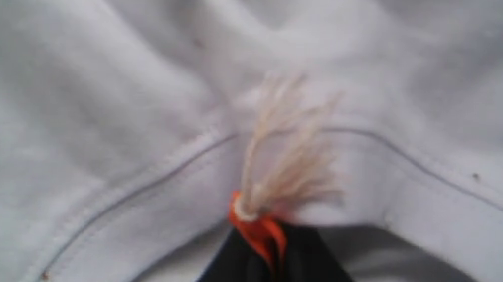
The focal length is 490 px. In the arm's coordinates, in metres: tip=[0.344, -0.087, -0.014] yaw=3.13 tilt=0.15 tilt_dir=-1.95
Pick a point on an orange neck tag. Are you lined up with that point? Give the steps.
Orange neck tag: at (257, 231)
Going straight down, the gripper lands at: (275, 231)
Gap right in the picture ≈ -0.005 m
Gap up in the picture ≈ 0.012 m
Picture right, in the arm's axes = (cos(yaw), sin(yaw)) = (cos(3.13), sin(3.13)) = (-1.000, 0.012)
Picture up, in the arm's axes = (-sin(yaw), cos(yaw)) = (-0.012, -1.000)
Move = gap right × picture right + gap up × picture up = -0.005 × (-1.000, 0.012) + 0.012 × (-0.012, -1.000) = (0.005, -0.012) m
New position = tip + move = (0.344, -0.087) + (0.005, -0.012) = (0.349, -0.099) m
Distance to move = √(0.005² + (-0.012)²) = 0.013 m
Lined up (within 0.02 m)? 0.013 < 0.02, so yes
